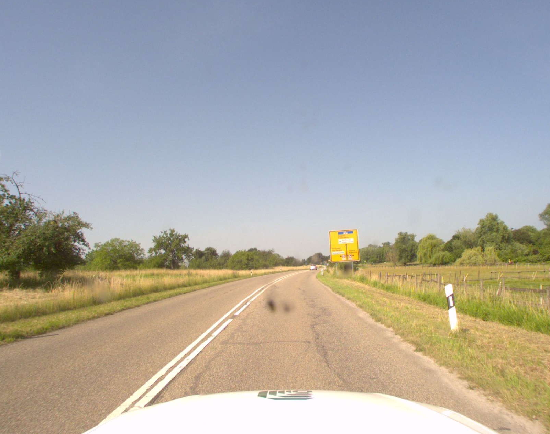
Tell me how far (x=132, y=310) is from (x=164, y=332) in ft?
16.1

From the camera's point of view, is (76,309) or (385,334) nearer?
(385,334)

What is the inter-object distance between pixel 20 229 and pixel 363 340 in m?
22.5

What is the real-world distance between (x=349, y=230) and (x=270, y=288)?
17.7 meters

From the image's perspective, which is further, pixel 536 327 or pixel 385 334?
pixel 536 327

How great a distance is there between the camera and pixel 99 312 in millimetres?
10509

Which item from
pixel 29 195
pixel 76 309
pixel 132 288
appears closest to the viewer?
pixel 76 309

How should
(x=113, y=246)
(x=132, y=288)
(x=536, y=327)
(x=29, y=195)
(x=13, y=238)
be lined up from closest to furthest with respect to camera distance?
(x=536, y=327) < (x=132, y=288) < (x=13, y=238) < (x=29, y=195) < (x=113, y=246)

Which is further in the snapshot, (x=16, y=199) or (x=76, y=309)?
(x=16, y=199)

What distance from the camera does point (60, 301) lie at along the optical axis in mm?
11655

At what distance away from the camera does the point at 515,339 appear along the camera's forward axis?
240 inches

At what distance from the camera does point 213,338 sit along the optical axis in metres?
6.72

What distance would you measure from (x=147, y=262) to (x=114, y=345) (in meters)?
66.4

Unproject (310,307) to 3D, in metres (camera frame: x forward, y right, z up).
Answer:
(11.21, 1.23, -3.11)

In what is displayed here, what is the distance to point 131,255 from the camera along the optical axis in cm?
7086

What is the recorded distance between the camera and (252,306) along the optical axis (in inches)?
466

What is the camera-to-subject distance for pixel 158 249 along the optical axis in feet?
223

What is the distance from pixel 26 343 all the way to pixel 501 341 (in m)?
9.33

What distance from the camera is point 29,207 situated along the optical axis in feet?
72.0

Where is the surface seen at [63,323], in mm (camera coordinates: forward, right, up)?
(8749, -5669, -2840)

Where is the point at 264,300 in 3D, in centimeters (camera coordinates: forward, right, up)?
(1396, -45, -356)

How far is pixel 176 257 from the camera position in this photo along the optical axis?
69507 millimetres

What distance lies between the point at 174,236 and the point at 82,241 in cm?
4918
